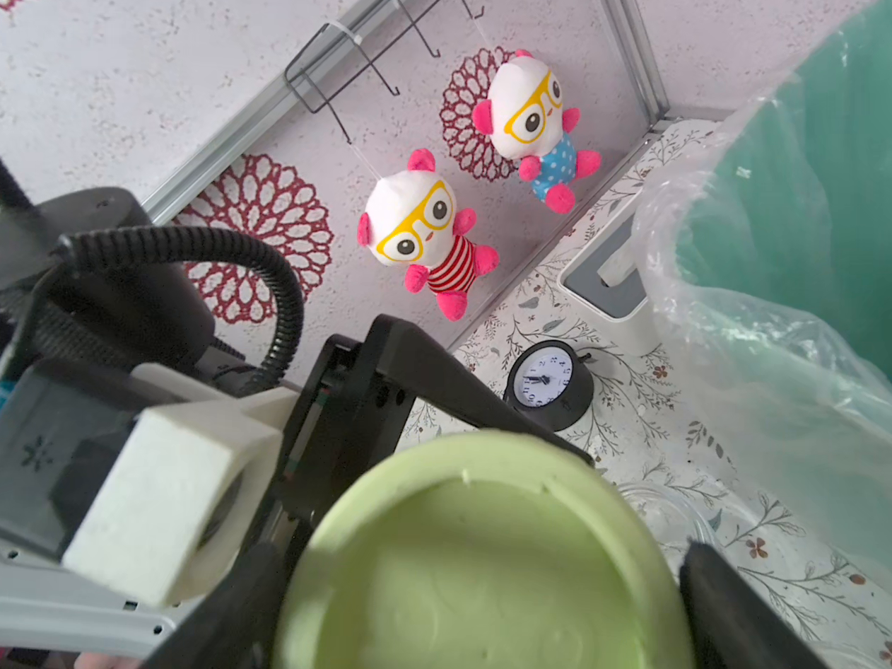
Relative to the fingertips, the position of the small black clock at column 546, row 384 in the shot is higher.
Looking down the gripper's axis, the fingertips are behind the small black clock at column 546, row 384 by 359 millimetres.
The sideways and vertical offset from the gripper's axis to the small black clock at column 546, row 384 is 65 millimetres right and 211 millimetres down.
